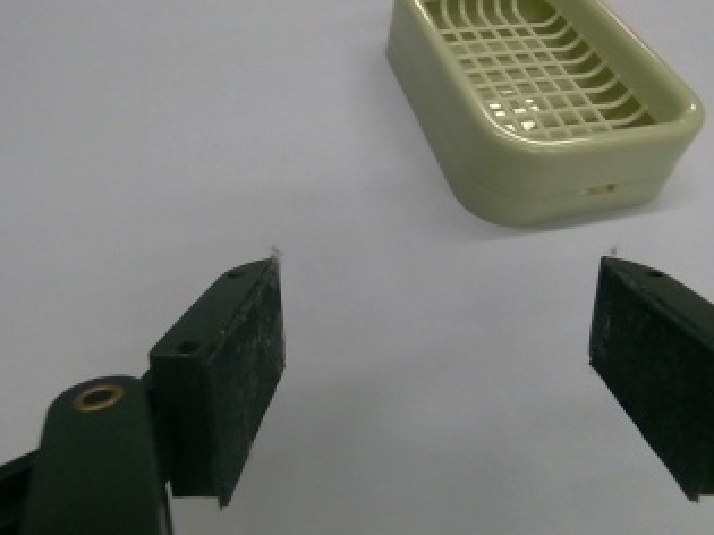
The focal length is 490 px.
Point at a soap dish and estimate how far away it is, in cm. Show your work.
Position in the image: (542, 98)
Endpoints: (413, 108), (703, 108)
Span in pixels = 703 - 413 = 290 px
True span ~ 9.9 cm
Distance from the camera = focal length * true span / span in pixels = 490 * 9.9 / 290 = 16.7 cm
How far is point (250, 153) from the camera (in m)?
0.18
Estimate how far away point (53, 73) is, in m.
0.20
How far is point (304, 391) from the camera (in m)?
0.13
